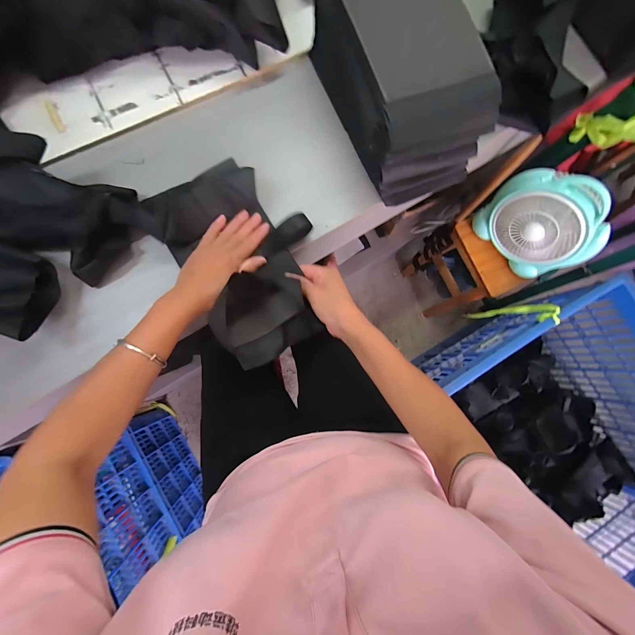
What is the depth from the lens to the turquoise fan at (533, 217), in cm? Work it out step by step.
Edges: (471, 225), (610, 225)
Physical span across the view ≈ 32.7 cm
Span in the image = 610 - 471 = 139 px
Focal length ≈ 290 px
Distance from the camera = focal length × physical span / span in the image = 290 × 32.7 / 139 = 68.2 cm
